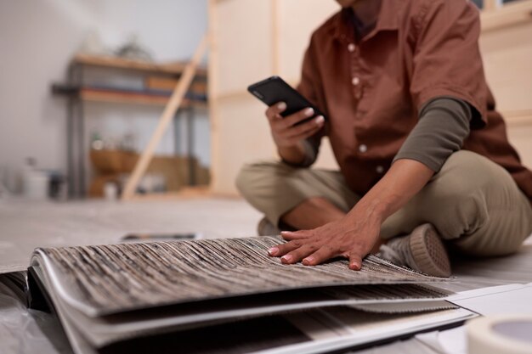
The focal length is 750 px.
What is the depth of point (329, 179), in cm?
153.0
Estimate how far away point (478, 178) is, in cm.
123.6
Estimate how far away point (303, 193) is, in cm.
147.5
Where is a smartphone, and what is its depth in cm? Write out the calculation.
Location: (282, 94)
Edges: (250, 85), (326, 118)
Size in pixels = √((326 − 250)² + (118 − 85)²) = 83 px
Physical size ≈ 14.5 cm
Depth = focal length × physical size / size in pixels = 750 × 14.5 / 83 = 131.0 cm
